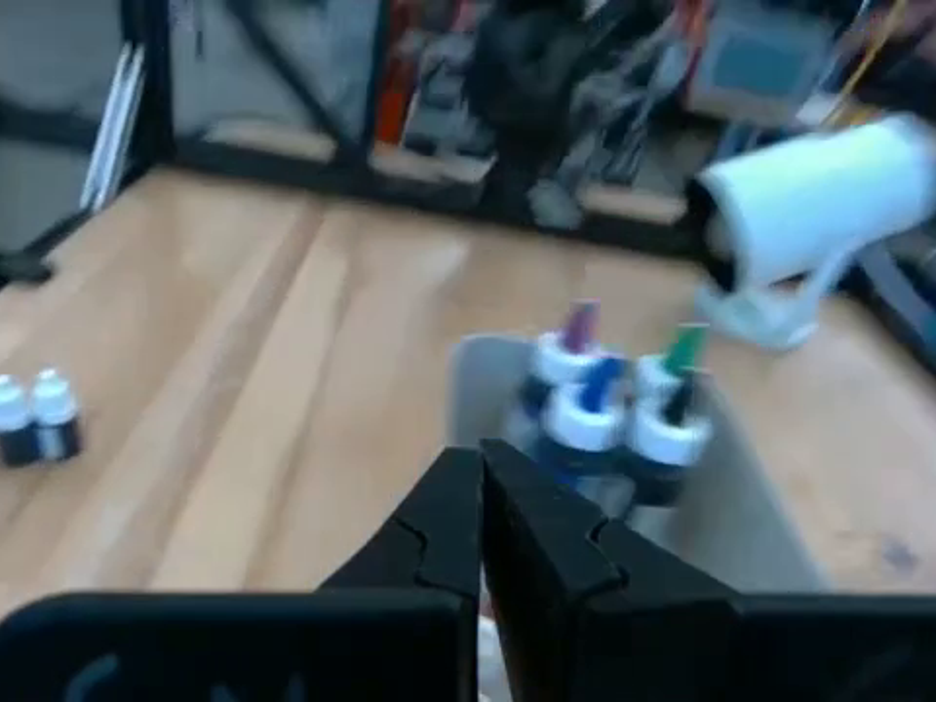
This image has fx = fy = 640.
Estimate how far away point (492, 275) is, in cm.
55.9
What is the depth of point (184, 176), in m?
0.624
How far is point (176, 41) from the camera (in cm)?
59.1
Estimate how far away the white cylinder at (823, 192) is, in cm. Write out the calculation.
Physical span ≈ 9.2 cm
Edges: (805, 136), (842, 249)
Apparent span = sqrt((842 - 805)^2 + (249 - 136)^2) = 119 px
Distance from the camera = focal length * physical span / apparent span = 640 * 9.2 / 119 = 49.5 cm
